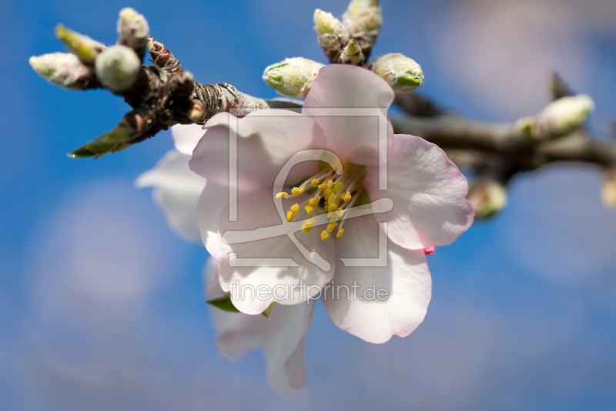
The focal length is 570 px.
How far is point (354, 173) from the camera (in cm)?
8.5
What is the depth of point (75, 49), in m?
0.06
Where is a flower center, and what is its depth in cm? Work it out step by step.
Pixel: (327, 197)
Endpoints: (289, 221), (364, 172)
Span in pixels = sqrt((364 - 289)**2 + (221 - 172)**2) = 90 px
Actual span ~ 1.3 cm
Distance = focal length * actual span / span in pixels = 570 * 1.3 / 90 = 8.2 cm
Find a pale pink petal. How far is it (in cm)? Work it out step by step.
Pixel: (256, 146)
Endpoints: (190, 162), (321, 136)
Span in pixels = sqrt((321 - 190)**2 + (162 - 136)**2) = 134 px
Actual span ~ 1.7 cm
Distance = focal length * actual span / span in pixels = 570 * 1.7 / 134 = 7.2 cm
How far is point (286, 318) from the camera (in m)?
0.09
